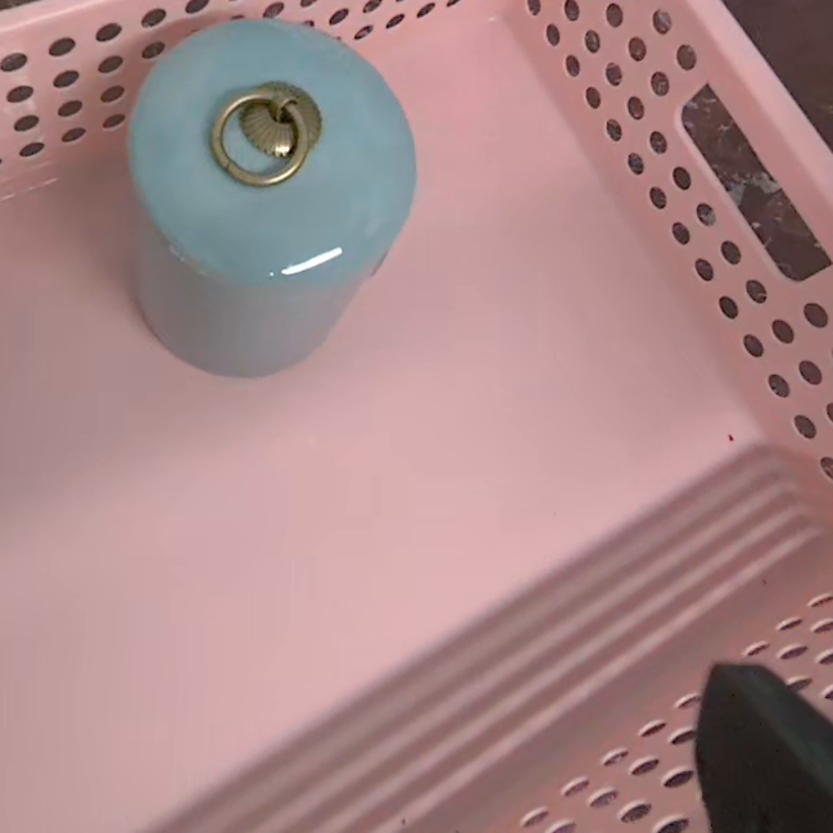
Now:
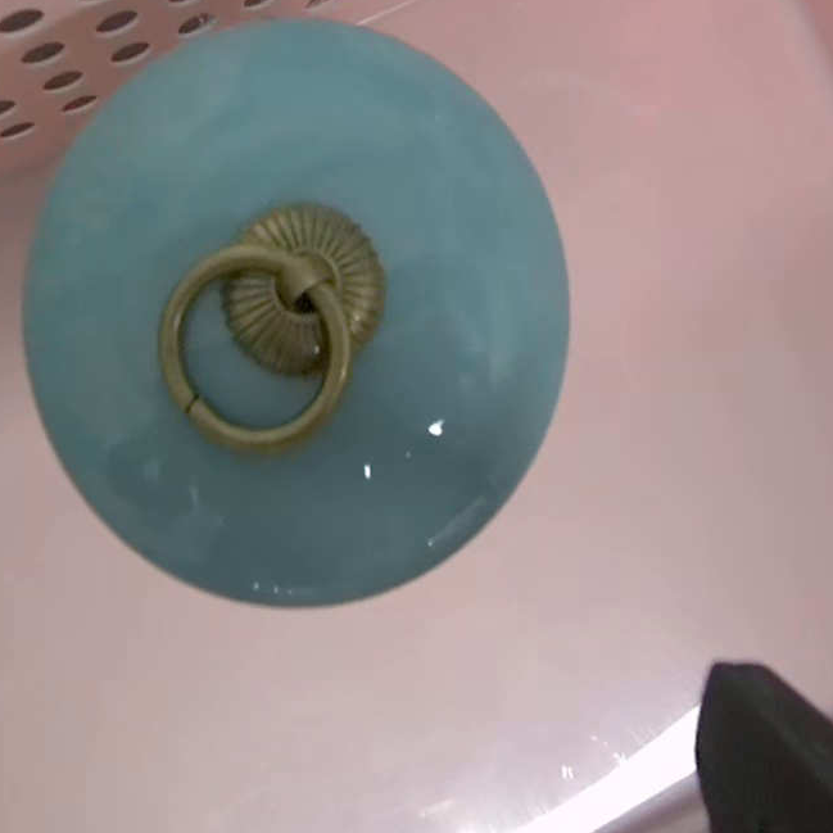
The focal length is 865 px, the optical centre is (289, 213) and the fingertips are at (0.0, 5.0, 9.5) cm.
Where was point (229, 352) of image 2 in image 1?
[244, 144]
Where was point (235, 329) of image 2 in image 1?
[247, 134]
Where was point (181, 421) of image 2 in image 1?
[222, 171]
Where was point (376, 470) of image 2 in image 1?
[322, 205]
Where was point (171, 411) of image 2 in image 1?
[216, 166]
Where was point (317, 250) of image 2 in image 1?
[289, 97]
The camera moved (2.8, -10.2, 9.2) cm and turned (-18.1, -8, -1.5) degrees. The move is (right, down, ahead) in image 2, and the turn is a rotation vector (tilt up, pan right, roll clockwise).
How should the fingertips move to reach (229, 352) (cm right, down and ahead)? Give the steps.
In image 1: (244, 144)
Lens distortion: small
With the camera's turn undone = (244, 144) rotated by (18.1, 8, 1.5) degrees = (373, -149)
Parallax in y = -149 - 352 = -501 px
Pixels from centre = -149 - 213 = -362 px
Depth = (focal length × move down - pixels from centre × move ahead) / parallax = (865 × (-10.2) - (-362) × 9.2) / (-501) = (-8823 - (-3330.4)) / (-501) = -5492.6 / (-501) = 11.0 cm
Right of the camera = (x - centre x) × depth / focal length = (229 - 289) × 11.0 / 865 = -0.8 cm
Down from the camera = (y - centre y) × depth / focal length = (352 - 213) × 11.0 / 865 = 1.8 cm
From the fingertips = (right, down, depth) - fingertips = (-0.8, 1.8, 11.0) - (0.0, 5.0, 9.5) = (-0.8, -3.2, 1.5) cm
Would closing now pinch that exact spot? no
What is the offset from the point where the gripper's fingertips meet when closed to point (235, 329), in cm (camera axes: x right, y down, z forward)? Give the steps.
In image 1: (247, 134)
Lens distortion: small
With the camera's turn undone = (247, 134) rotated by (18.1, 8, 1.5) degrees = (377, -161)
Parallax in y = -161 - 329 = -490 px
Pixels from centre = -161 - 213 = -374 px
Depth = (focal length × move down - pixels from centre × move ahead) / parallax = (865 × (-10.2) - (-374) × 9.2) / (-490) = (-8823 - (-3440.8)) / (-490) = -5382.2 / (-490) = 11.0 cm
Right of the camera = (x - centre x) × depth / focal length = (235 - 289) × 11.0 / 865 = -0.7 cm
Down from the camera = (y - centre y) × depth / focal length = (329 - 213) × 11.0 / 865 = 1.5 cm
From the fingertips = (right, down, depth) - fingertips = (-0.7, 1.5, 11.0) - (0.0, 5.0, 9.5) = (-0.7, -3.5, 1.5) cm
Would closing now pinch that exact spot? no
